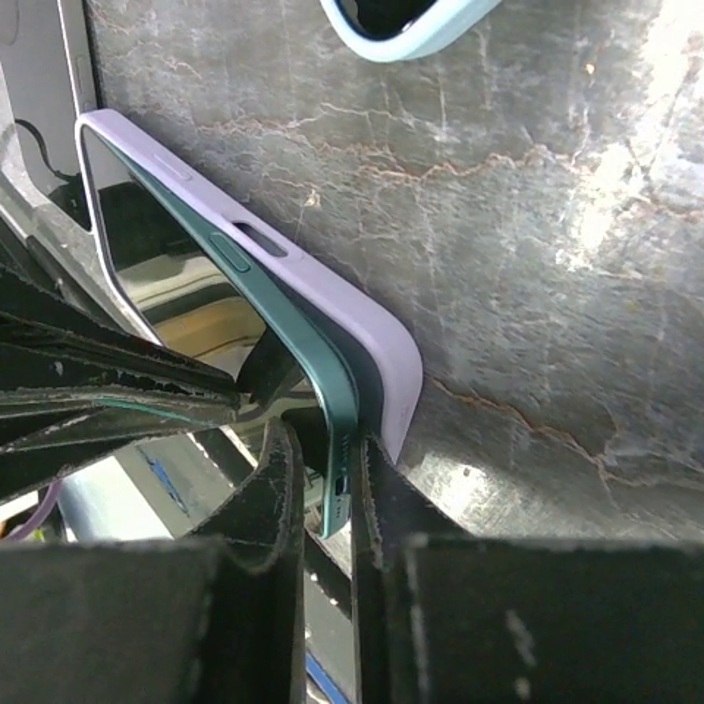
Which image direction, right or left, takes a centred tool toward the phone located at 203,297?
left

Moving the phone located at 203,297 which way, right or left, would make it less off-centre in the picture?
right

